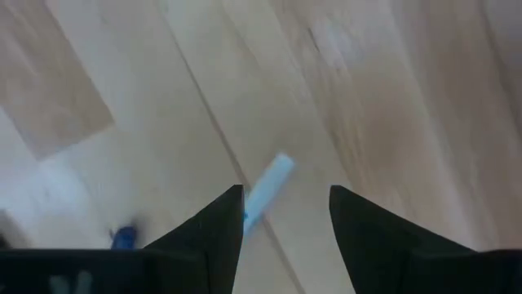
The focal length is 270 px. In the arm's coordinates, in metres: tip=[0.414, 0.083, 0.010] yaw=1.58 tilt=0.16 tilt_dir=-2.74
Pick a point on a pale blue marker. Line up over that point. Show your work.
Pale blue marker: pixel (265, 189)
Going straight down, the gripper lands at: (285, 178)
Gap right in the picture ≈ -0.010 m
Gap up in the picture ≈ -0.006 m
Picture right, in the arm's axes = (cos(yaw), sin(yaw)) = (cos(1.58), sin(1.58)) = (-0.009, 1.000)
Picture up, in the arm's axes = (-sin(yaw), cos(yaw)) = (-1.000, -0.009)
Move = gap right × picture right + gap up × picture up = -0.010 × (-0.009, 1.000) + (-0.006) × (-1.000, -0.009) = (0.006, -0.010) m
Goal = tip + move = (0.414, 0.083) + (0.006, -0.010) = (0.420, 0.073) m
Length of the move = √(0.006² + (-0.010)²) = 0.012 m
Already lined up (within 0.02 m)? 0.012 < 0.02, so yes
